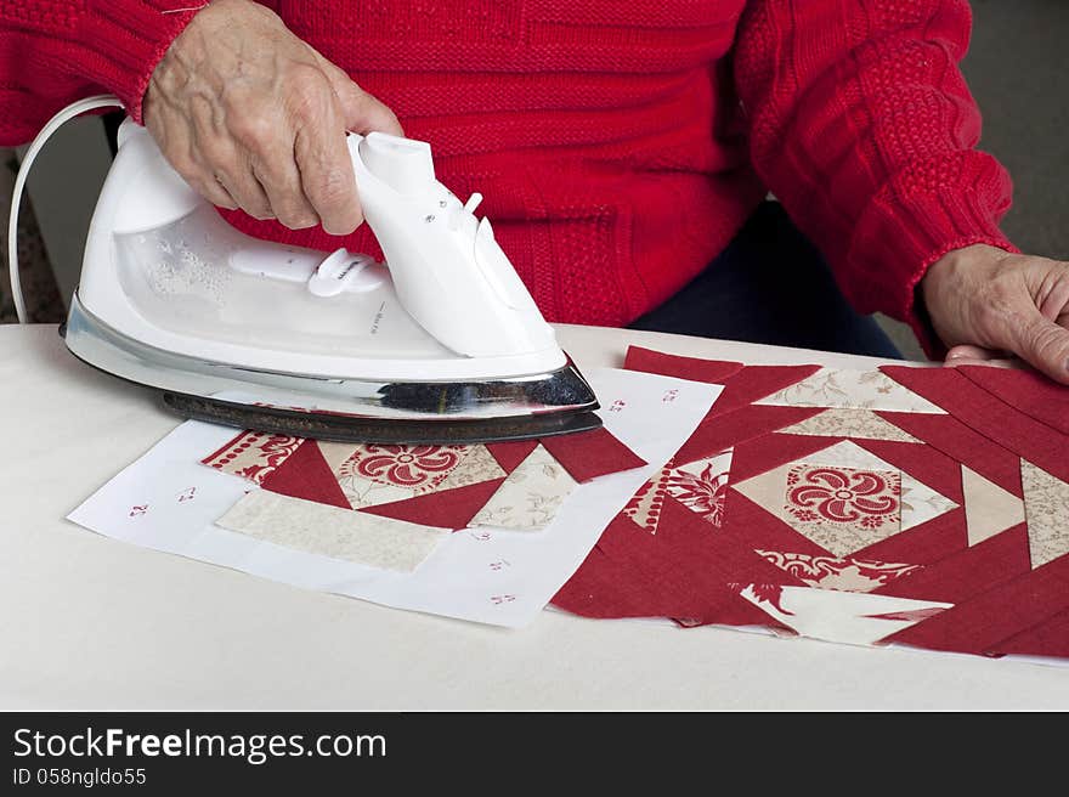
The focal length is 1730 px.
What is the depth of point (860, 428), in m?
0.833
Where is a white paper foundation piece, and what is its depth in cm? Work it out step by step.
Pixel: (453, 563)
Edge pixels: (79, 524), (696, 427)
Size in the image = sqrt((696 - 79)^2 + (524 - 427)^2) = 625 px
Real size: about 27.8 cm
Depth = focal length * real size / size in the image = 1730 * 27.8 / 625 = 77.0 cm
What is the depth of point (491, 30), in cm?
93.7
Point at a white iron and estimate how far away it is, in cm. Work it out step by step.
Pixel: (323, 311)
Edge pixels: (85, 263), (586, 384)
Size in the image = sqrt((586 - 85)^2 + (384 - 263)^2) = 515 px
Real size: about 25.2 cm
Depth = focal length * real size / size in the image = 1730 * 25.2 / 515 = 84.7 cm
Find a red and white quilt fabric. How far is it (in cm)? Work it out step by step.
Pixel: (429, 476)
Edge pixels: (203, 462), (644, 462)
Size in the image = 644 - 203 = 441 px
Real size: about 20.6 cm
Depth = focal length * real size / size in the image = 1730 * 20.6 / 441 = 80.8 cm
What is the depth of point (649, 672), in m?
0.691
